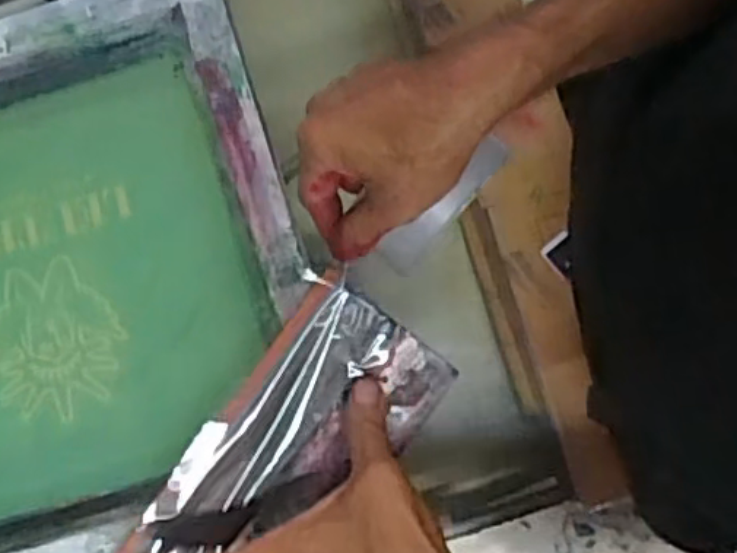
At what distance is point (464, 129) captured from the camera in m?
0.384

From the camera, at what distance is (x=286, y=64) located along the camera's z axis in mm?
609

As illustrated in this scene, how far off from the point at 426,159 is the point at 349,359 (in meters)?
0.143

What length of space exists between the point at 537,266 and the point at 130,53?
1.049 ft

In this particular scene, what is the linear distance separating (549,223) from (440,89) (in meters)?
0.236

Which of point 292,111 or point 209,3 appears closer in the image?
point 209,3

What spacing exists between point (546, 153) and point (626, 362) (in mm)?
150

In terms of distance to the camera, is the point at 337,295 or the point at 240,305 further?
the point at 240,305

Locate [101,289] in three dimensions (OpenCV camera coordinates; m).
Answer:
(-0.177, 0.006, 0.542)

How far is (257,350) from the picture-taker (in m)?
0.532

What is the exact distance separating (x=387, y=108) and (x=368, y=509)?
0.195 meters

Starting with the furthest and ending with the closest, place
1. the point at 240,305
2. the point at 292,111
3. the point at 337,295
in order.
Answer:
the point at 292,111
the point at 240,305
the point at 337,295

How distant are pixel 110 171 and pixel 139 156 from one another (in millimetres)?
22

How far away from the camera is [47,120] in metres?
0.552

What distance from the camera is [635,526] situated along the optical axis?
22.75 inches

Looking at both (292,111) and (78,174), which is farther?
(292,111)

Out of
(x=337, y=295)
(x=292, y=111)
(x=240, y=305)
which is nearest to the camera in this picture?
(x=337, y=295)

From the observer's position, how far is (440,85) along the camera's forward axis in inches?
15.09

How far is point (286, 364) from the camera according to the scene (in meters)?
0.481

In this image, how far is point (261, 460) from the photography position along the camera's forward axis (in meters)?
0.479

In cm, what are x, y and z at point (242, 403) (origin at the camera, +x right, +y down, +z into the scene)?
(-7.3, 6.9, 48.5)

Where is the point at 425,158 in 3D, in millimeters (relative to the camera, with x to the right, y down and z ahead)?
(26, -58, 389)

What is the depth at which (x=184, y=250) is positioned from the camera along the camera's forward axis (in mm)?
540
